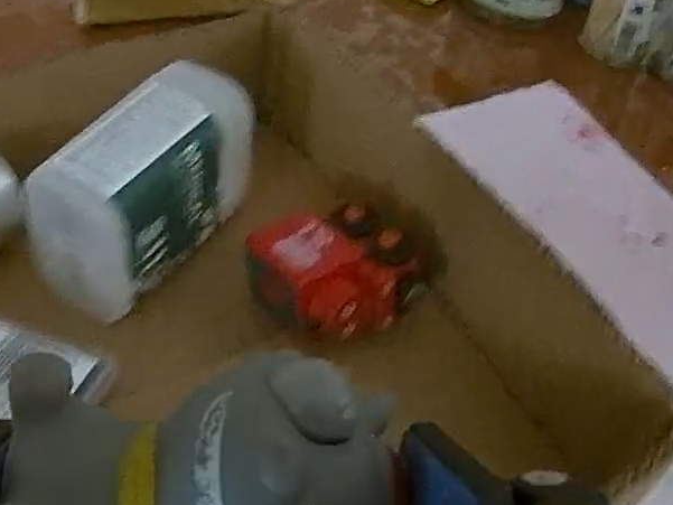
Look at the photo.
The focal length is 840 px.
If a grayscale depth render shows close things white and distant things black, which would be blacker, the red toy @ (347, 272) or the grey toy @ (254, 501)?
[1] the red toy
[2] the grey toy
[1] the red toy
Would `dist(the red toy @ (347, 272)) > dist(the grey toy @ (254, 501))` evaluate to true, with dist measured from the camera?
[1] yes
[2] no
[1] yes
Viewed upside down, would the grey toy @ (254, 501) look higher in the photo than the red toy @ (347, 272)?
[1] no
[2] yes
[2] yes
